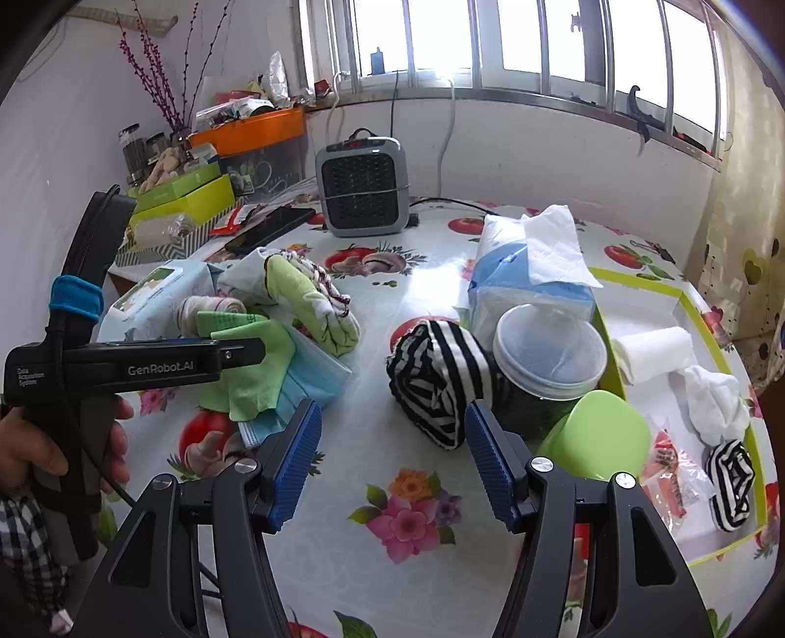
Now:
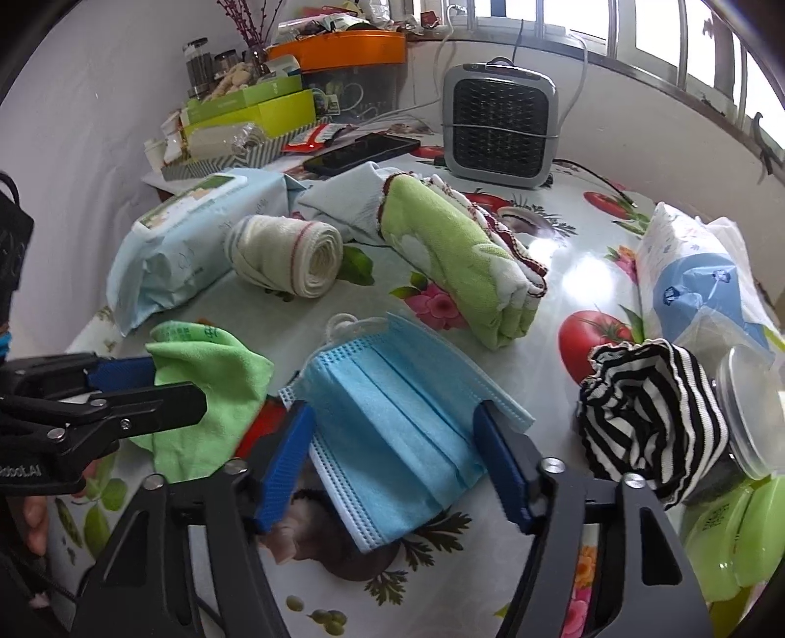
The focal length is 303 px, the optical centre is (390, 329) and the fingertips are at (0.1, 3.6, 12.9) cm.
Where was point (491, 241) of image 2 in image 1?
[316, 289]
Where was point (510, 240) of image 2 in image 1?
[328, 285]
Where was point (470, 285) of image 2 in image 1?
[307, 319]
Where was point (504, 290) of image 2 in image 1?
[318, 317]
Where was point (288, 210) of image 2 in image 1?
[214, 288]
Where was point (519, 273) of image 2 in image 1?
[326, 305]
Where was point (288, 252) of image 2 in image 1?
[210, 320]
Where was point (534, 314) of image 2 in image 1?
[354, 327]
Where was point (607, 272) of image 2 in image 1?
[447, 284]
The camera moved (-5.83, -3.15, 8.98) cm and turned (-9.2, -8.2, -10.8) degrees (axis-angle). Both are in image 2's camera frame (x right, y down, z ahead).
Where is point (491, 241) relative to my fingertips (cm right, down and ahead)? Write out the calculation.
Match in image 1: (316, 289)
Lens distortion: too large to triangulate
Depth ≈ 12.8 cm
Right of the camera ≈ 4.6 cm
Down from the camera ≈ -4.0 cm
Offset = (right, down, depth) - fingertips = (4.6, -4.0, 12.8) - (0.1, 3.6, 12.9) = (4.5, -7.6, -0.1) cm
Would the fingertips close on that exact spot? no
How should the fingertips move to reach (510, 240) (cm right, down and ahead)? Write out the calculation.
Match in image 1: (328, 285)
Lens distortion: too large to triangulate
Depth ≈ 12.5 cm
Right of the camera ≈ 5.5 cm
Down from the camera ≈ -4.0 cm
Offset = (right, down, depth) - fingertips = (5.5, -4.0, 12.5) - (0.1, 3.6, 12.9) = (5.4, -7.6, -0.4) cm
Would the fingertips close on that exact spot? no
